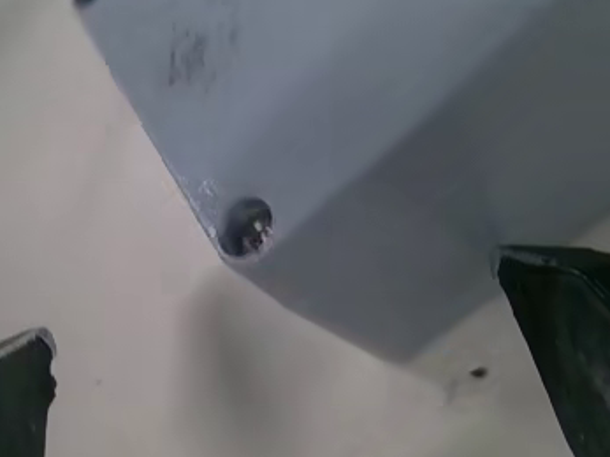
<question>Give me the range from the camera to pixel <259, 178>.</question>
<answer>Depth: 8.4 centimeters.</answer>
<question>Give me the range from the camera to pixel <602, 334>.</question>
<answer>Depth: 7.9 centimeters.</answer>
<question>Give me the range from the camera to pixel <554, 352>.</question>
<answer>Depth: 9.3 centimeters.</answer>
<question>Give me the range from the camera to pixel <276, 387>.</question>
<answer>Depth: 12.9 centimeters.</answer>
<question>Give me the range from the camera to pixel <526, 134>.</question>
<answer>Depth: 8.9 centimeters.</answer>
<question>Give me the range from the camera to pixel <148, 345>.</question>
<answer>Depth: 14.2 centimeters.</answer>
